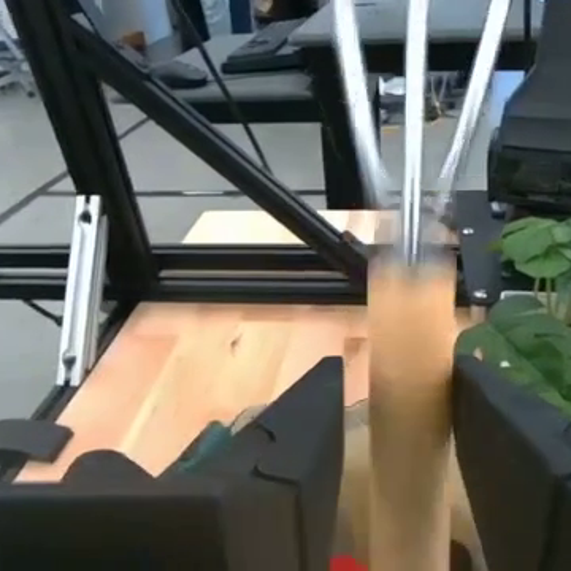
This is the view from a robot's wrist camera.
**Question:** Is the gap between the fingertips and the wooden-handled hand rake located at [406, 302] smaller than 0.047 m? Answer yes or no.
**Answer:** yes

